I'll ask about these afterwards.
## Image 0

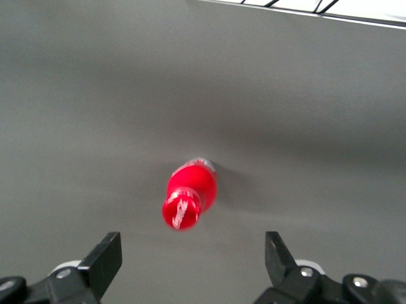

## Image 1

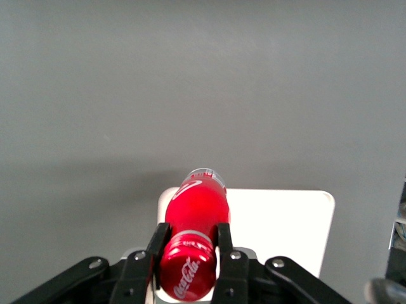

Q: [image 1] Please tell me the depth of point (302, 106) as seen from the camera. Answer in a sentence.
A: The camera is 0.483 m from point (302, 106).
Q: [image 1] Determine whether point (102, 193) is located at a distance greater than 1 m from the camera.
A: nope
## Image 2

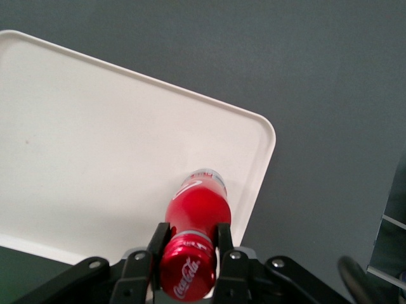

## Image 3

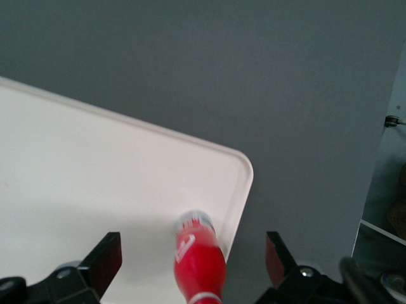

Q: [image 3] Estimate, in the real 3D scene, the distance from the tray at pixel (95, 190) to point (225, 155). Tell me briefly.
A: Around 0.177 m.
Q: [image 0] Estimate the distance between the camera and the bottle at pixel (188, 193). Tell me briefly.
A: Roughly 0.196 m from the viewpoint.
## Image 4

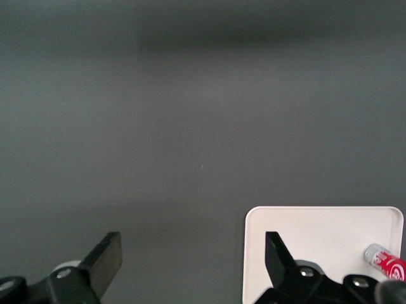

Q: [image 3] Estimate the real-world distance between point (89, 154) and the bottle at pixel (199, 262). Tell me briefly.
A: Close to 0.195 m.
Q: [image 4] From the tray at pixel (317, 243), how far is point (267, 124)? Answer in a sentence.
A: My estimate is 0.307 m.
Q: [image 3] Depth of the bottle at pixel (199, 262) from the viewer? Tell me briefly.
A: Maybe 0.223 m.
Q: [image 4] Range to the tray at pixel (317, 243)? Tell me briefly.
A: 0.574 m, roughly.
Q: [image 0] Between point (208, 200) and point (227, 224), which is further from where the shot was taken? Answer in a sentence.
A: Point (227, 224) is the farther one.
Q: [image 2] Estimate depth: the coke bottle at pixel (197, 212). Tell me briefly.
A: Close to 0.159 m.
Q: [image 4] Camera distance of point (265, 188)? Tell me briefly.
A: Maybe 0.555 m.
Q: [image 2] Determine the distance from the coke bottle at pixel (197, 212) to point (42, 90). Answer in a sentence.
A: The distance is about 0.271 m.
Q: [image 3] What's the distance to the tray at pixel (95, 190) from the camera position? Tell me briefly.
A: Looks like 0.315 m.
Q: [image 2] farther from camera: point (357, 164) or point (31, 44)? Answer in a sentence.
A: Point (357, 164) lies farther out.
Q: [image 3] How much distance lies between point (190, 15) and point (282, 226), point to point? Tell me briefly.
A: 0.318 m
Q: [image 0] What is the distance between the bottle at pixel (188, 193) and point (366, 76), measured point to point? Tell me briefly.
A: ~0.333 m
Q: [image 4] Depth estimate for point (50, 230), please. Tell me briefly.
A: About 0.536 m.
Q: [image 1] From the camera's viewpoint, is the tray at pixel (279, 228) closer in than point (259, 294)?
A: nope
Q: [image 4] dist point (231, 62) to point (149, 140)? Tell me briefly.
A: About 0.246 m apart.
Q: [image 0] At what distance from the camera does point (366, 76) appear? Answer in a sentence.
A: I'd say 0.358 m.
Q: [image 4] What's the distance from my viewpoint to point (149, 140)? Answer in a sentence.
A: I'd estimate 0.533 m.
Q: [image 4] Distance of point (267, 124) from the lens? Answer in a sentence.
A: I'd say 0.543 m.
